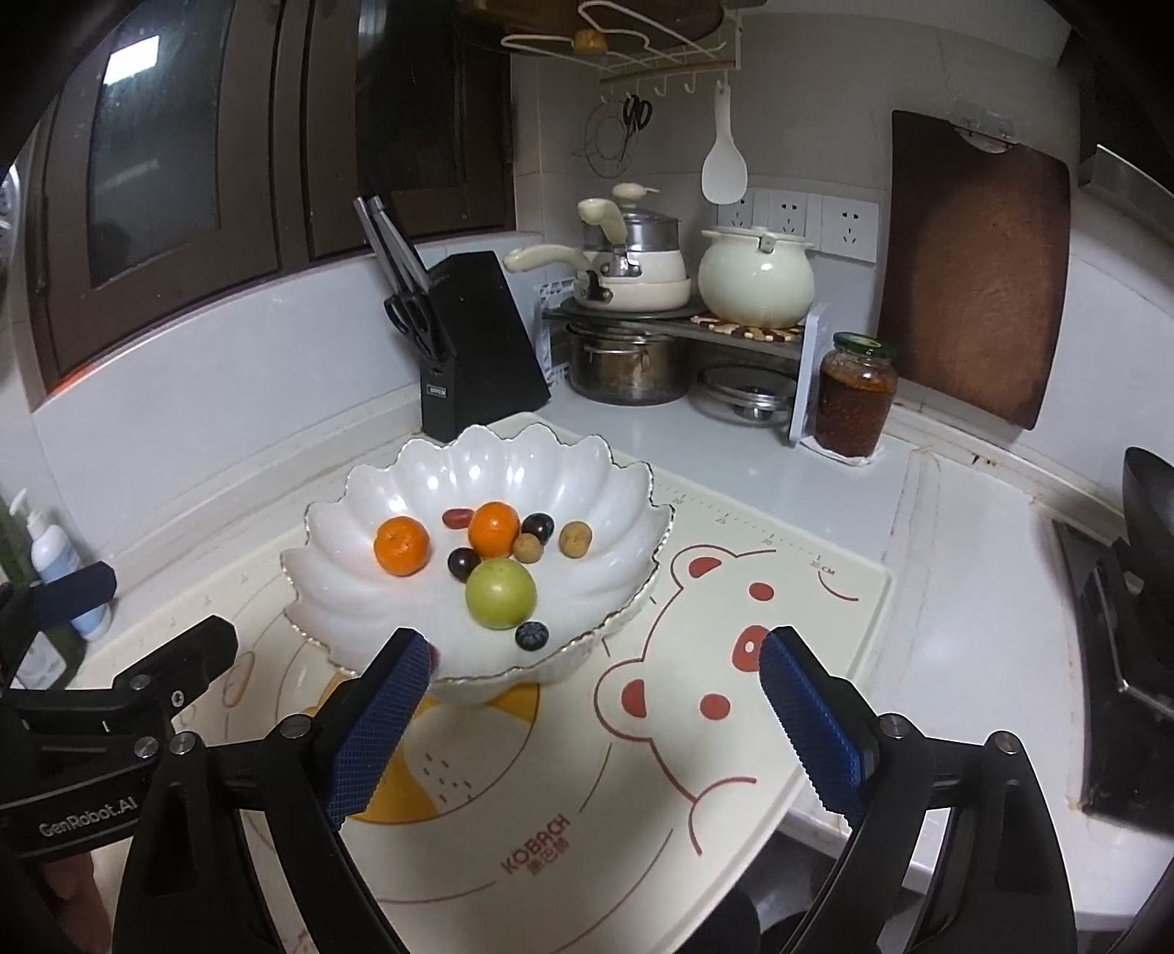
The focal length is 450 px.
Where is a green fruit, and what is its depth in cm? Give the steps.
Location: (499, 591)
Endpoints: (465, 594), (536, 594)
Apparent span = 536 - 465 = 71 px
True span: about 4.7 cm
Distance = focal length * true span / apparent span = 450 * 4.7 / 71 = 29.8 cm
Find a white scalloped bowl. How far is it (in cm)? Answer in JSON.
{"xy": [348, 604], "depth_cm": 30.2}
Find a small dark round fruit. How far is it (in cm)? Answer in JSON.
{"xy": [532, 634], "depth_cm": 28.2}
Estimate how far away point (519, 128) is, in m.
0.550
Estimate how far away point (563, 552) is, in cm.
36.1
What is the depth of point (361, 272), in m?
0.455
